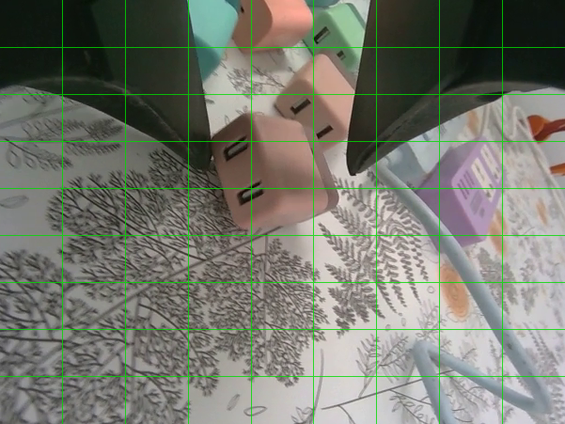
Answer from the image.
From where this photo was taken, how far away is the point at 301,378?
14.5 centimeters
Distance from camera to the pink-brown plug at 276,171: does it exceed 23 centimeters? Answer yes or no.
no
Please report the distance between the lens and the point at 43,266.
9.9 centimeters
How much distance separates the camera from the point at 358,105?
12.9 centimeters
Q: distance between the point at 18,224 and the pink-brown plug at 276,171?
7.9 centimeters
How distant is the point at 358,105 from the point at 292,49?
12.6 centimeters
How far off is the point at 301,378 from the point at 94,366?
7.8 centimeters
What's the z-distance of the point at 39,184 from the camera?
10.6 centimeters
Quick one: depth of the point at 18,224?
9.9 centimeters
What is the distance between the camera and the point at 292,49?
23.3 centimeters
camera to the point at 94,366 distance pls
9.9 centimeters
